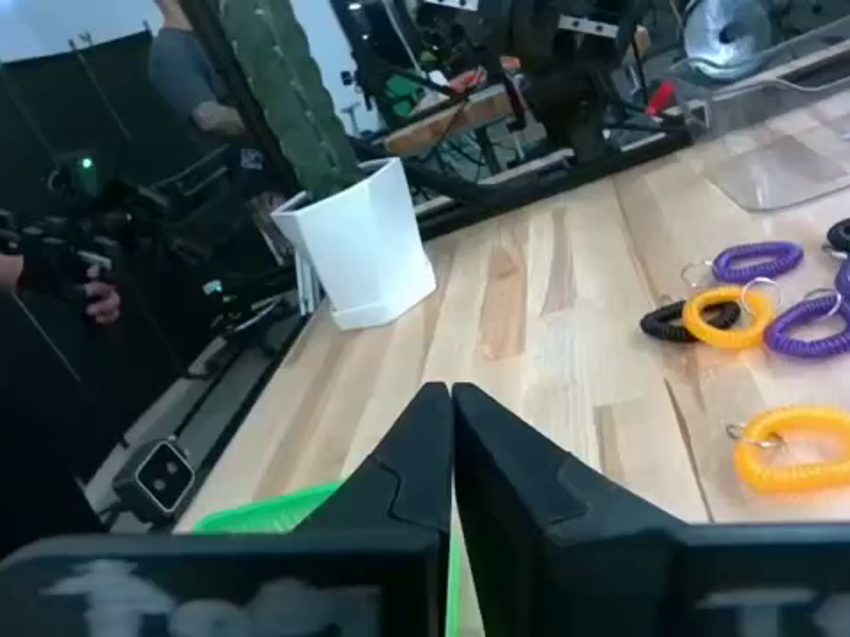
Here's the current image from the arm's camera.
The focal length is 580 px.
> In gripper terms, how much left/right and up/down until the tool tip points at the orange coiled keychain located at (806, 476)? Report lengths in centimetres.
Lining the jaws up with the orange coiled keychain located at (806, 476) requires a translation of 16.4 centimeters right and 9.6 centimeters down.
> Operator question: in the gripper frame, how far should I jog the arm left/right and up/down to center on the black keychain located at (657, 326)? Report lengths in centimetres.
The sideways and vertical offset from the gripper's axis to the black keychain located at (657, 326) is 15.6 centimeters right and 8.3 centimeters down.
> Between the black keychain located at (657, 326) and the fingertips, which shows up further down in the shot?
The fingertips are further down in the shot.
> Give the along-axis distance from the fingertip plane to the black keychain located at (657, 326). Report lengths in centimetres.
The approach depth from the fingertips to the black keychain located at (657, 326) is about 25.6 centimeters.
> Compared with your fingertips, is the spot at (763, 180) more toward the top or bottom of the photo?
The spot at (763, 180) is nearer the top of the photo than the fingertips.
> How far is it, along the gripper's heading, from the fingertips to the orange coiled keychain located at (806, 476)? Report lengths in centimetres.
Moving straight along its axis, the tool tip reaches the level of the orange coiled keychain located at (806, 476) after 11.1 centimeters.
